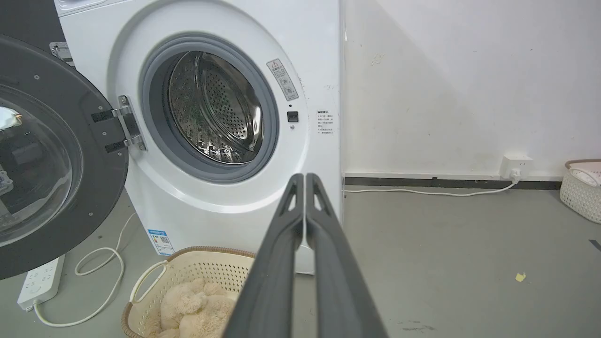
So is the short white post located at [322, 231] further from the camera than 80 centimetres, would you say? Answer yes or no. No short white post in view.
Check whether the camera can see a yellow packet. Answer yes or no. No.
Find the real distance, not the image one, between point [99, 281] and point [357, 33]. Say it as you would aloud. One hundred twenty-two centimetres.
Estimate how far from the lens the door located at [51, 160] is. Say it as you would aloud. Forty-five centimetres.
